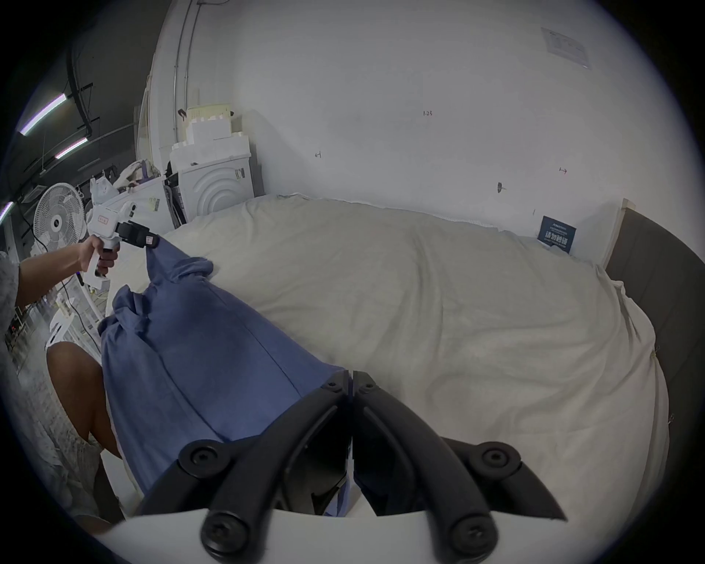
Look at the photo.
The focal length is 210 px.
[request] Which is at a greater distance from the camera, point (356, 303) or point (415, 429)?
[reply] point (356, 303)
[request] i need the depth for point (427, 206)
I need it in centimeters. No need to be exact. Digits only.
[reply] 90
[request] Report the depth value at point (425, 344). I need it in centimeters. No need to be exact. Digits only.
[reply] 28
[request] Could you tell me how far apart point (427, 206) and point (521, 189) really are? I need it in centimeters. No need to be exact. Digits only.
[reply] 44
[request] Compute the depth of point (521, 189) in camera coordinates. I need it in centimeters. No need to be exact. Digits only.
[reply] 61
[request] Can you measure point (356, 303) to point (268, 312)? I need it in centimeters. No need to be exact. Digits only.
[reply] 15
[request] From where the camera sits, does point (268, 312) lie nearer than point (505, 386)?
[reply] no
